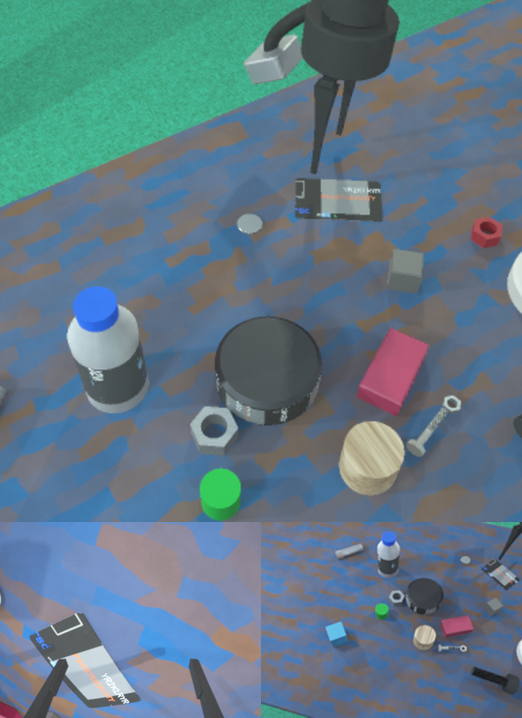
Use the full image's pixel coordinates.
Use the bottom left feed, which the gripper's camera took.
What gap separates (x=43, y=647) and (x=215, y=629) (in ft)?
0.38

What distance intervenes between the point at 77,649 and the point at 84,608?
31mm

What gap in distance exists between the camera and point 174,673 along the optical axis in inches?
4.54

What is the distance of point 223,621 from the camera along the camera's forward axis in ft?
0.30

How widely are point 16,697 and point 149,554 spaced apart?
0.720ft

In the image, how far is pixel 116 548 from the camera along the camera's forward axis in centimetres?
8.3

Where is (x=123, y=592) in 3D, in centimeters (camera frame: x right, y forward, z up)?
(-0.4, 9.3, 1.4)

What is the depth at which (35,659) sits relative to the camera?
13.1 cm

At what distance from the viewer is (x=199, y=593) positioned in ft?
0.28

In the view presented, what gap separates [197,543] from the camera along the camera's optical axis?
0.07 m

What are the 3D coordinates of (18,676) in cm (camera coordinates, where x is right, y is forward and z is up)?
(-11.3, 14.9, -5.6)

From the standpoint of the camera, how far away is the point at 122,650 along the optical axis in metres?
0.11

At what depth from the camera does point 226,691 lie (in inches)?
4.69

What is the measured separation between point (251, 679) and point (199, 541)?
0.361 ft
